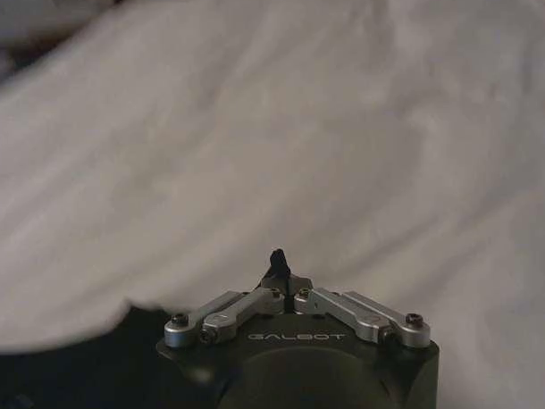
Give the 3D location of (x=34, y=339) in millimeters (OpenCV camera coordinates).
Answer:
(-204, 116, 295)

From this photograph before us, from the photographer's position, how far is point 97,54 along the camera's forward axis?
0.887 m

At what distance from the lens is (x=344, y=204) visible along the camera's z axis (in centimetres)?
34.5

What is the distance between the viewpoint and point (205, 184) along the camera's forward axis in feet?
1.302

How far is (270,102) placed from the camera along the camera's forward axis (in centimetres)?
51.0

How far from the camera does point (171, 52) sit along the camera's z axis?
72.3cm

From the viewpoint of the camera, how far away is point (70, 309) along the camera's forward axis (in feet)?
1.017

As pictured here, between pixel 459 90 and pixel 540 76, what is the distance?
0.301 ft

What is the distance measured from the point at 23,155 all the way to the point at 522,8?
81.6 cm

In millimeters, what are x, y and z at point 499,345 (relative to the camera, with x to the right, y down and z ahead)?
(150, 93, 231)

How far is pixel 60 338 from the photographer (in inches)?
11.47

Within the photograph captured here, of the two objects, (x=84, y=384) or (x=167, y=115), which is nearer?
(x=84, y=384)

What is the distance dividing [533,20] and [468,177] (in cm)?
36.3

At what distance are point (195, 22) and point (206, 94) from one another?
39.7cm

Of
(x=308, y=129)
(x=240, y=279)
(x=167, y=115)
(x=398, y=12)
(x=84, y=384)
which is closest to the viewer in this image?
(x=84, y=384)

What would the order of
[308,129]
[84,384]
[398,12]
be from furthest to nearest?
[398,12]
[308,129]
[84,384]

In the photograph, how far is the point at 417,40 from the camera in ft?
1.781

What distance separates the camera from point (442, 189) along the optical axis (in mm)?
333

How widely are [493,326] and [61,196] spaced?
465mm

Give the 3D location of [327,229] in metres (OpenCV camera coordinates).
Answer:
(0.051, 0.024, 0.328)

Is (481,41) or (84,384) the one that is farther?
(481,41)

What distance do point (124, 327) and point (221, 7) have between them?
0.891 metres

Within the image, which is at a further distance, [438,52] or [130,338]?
[438,52]
